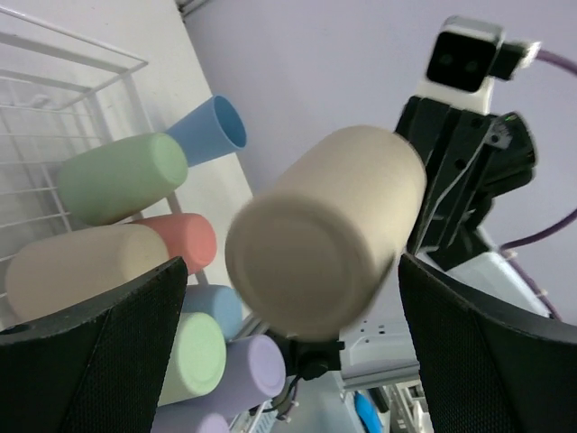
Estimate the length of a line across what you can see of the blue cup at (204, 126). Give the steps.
True size ≈ 7.3 cm
Endpoints: (194, 111), (224, 155)
Size in the image = √((224 - 194)² + (155 - 111)²) = 53 px
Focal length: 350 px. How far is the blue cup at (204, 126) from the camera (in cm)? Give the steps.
Depth = focal length · true size / size in the image = 350 · 7.3 / 53 = 48.2 cm
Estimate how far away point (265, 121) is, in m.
0.855
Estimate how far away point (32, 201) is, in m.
0.345
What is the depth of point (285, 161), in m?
0.861
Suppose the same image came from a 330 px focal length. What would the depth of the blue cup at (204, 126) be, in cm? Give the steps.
Depth = focal length · true size / size in the image = 330 · 7.3 / 53 = 45.5 cm
